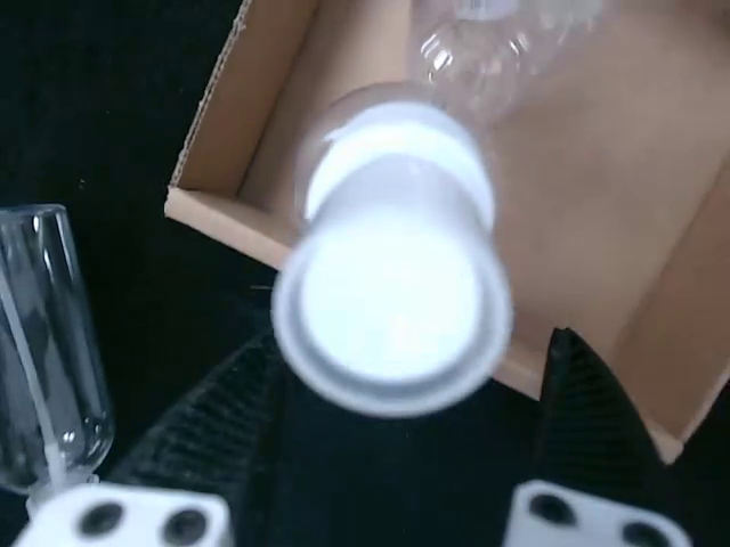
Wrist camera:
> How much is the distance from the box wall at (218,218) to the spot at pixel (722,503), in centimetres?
20.6cm
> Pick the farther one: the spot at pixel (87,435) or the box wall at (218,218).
The spot at pixel (87,435)
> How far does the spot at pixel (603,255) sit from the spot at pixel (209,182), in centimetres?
13.5cm
